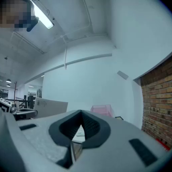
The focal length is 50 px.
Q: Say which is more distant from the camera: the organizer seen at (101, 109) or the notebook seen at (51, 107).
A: organizer
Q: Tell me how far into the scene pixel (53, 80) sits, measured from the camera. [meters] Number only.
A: 1.307
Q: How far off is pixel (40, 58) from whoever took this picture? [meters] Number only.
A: 1.734
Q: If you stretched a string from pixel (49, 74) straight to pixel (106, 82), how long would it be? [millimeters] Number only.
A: 1668
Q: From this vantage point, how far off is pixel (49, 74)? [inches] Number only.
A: 55.2
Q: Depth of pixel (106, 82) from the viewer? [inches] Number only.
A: 37.9
